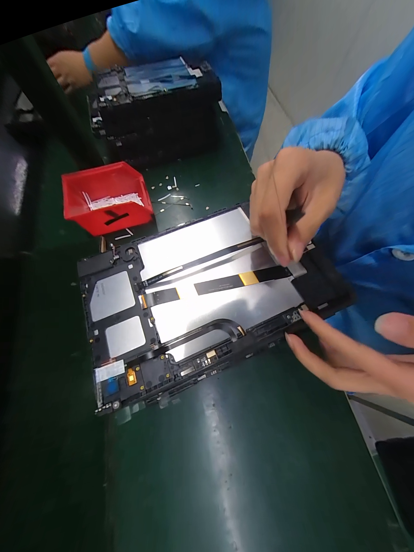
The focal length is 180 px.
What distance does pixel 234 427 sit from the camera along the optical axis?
0.849 feet

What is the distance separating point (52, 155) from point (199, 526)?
0.701 meters

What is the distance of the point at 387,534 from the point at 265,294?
366 mm

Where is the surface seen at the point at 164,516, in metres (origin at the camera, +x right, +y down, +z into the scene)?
(-0.054, 0.305, 0.226)

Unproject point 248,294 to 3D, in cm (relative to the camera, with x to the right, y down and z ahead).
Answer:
(4.1, 1.8, 17.4)

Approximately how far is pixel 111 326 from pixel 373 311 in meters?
0.337

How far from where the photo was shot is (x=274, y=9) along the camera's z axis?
0.511 metres

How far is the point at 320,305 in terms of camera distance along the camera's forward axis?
0.166 m

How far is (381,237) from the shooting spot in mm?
214

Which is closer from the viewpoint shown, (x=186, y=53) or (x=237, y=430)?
(x=237, y=430)

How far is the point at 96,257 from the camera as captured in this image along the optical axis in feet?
0.631

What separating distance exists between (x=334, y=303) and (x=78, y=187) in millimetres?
477

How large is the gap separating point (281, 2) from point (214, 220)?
32.95 inches

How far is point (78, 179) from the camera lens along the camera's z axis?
0.352 m

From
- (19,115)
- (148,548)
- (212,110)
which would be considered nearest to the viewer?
(148,548)

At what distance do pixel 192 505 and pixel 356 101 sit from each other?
0.571m

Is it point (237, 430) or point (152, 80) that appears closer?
point (237, 430)

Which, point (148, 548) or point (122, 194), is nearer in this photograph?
point (148, 548)

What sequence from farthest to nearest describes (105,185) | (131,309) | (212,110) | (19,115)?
(19,115) → (212,110) → (105,185) → (131,309)

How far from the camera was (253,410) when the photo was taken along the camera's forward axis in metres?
0.263

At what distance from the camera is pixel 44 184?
43.8 centimetres

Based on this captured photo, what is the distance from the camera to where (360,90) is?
0.776 feet

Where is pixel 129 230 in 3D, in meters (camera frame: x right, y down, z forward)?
(-0.164, -0.096, 0.378)
